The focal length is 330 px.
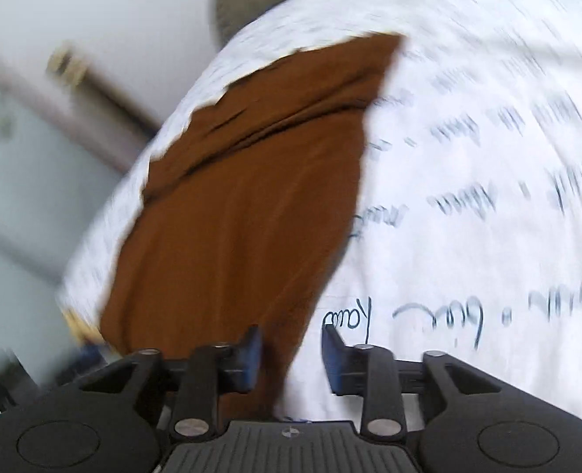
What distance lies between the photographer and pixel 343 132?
27.4 cm

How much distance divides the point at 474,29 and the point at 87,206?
1344mm

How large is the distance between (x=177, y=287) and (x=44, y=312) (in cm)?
76.8

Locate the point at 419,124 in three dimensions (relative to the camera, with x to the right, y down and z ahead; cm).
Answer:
(9.9, -8.8, 23.1)

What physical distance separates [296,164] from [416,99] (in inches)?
4.84

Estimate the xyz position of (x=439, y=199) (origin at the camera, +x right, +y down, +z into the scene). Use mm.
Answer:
(88, -23, 181)

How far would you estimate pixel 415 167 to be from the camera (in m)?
0.205

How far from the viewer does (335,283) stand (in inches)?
7.80

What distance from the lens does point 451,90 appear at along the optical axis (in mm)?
232

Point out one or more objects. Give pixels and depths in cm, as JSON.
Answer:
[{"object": "white sheet", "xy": [491, 181], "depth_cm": 16.4}]

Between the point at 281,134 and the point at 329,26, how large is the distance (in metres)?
0.307

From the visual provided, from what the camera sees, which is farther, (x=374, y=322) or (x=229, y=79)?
(x=229, y=79)

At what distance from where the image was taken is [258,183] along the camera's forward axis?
1.010ft

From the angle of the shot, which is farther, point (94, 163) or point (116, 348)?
point (94, 163)

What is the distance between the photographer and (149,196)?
0.484 meters

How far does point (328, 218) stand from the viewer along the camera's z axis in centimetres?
22.4

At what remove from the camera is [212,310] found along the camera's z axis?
0.822 ft

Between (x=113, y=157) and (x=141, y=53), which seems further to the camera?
(x=113, y=157)
